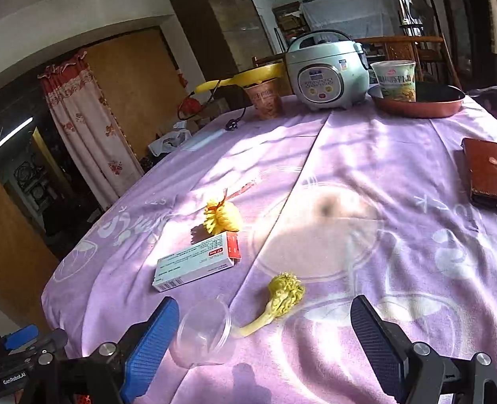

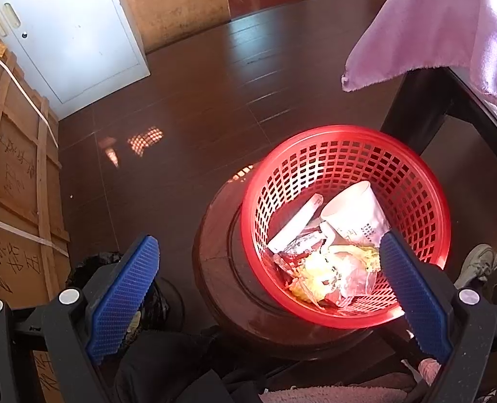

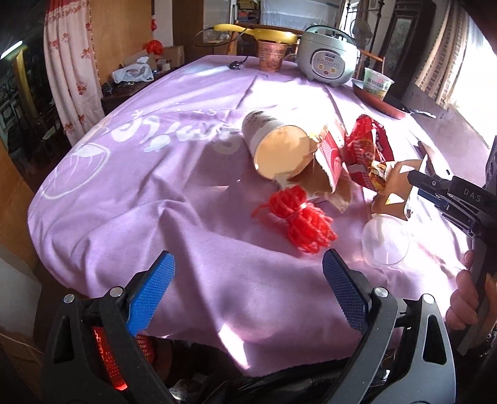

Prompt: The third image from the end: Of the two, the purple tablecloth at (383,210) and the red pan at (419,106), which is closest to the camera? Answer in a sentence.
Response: Of the purple tablecloth at (383,210) and the red pan at (419,106), the one in front from the camera's view is the purple tablecloth.

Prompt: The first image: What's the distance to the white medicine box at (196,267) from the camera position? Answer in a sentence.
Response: The camera sees the white medicine box at (196,267) at a depth of 257 mm.

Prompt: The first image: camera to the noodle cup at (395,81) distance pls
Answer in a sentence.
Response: Relative to the camera, the noodle cup at (395,81) sits at a depth of 416 mm.

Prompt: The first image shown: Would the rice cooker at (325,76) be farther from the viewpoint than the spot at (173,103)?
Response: no

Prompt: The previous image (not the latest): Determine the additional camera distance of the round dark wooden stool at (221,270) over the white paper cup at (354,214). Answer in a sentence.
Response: The round dark wooden stool at (221,270) sits deeper in the scene than the white paper cup at (354,214), by 118 mm.

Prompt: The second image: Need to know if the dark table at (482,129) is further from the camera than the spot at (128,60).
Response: no

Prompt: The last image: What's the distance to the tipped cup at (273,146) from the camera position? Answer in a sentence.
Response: The camera is separated from the tipped cup at (273,146) by 198 mm.

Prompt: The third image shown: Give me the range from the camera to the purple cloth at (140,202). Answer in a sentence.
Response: In camera coordinates, the purple cloth at (140,202) has a depth of 193 mm.

